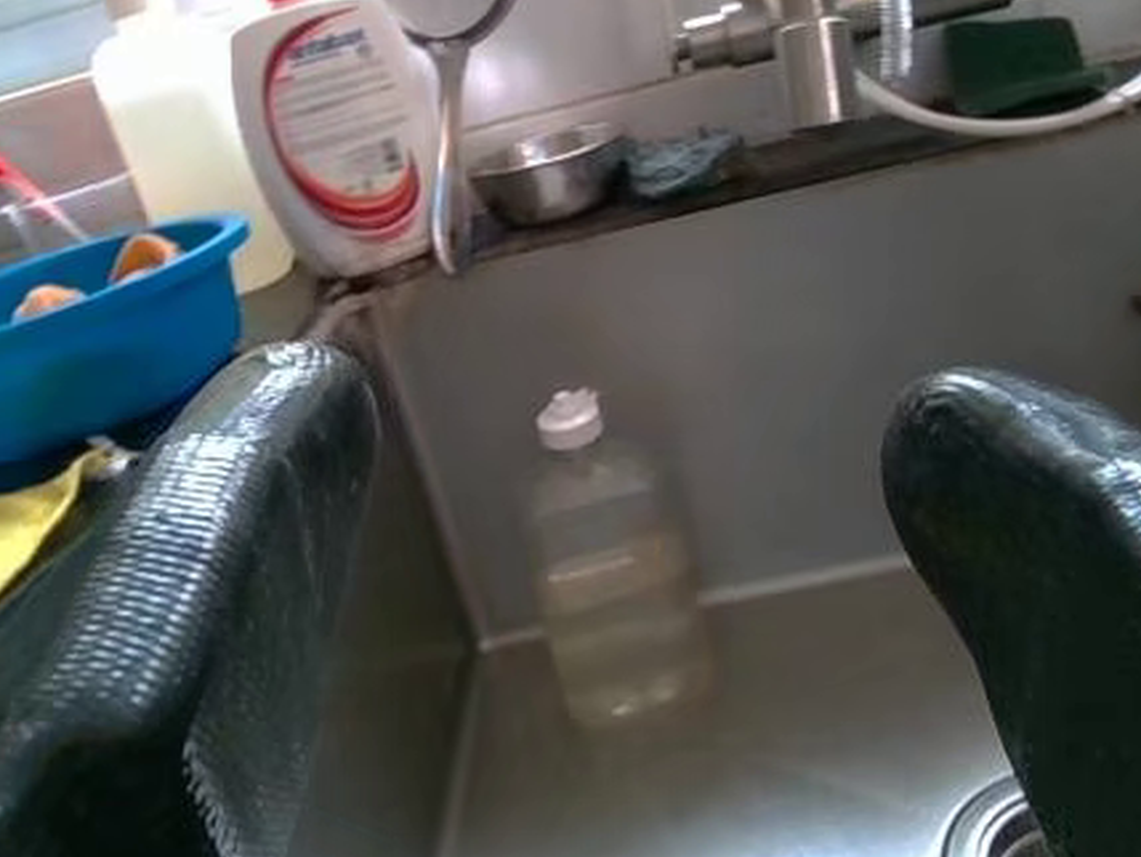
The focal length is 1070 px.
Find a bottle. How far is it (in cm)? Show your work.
Pixel: (613, 576)
Endpoints: (537, 568), (682, 538)
Size in the image = sqrt((682 - 537)^2 + (568 - 538)^2) = 148 px
Physical size: about 7.3 cm
Depth = focal length * physical size / size in the image = 1070 * 7.3 / 148 = 52.8 cm
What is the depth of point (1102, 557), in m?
0.07
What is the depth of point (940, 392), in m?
0.09
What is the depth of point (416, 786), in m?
0.46
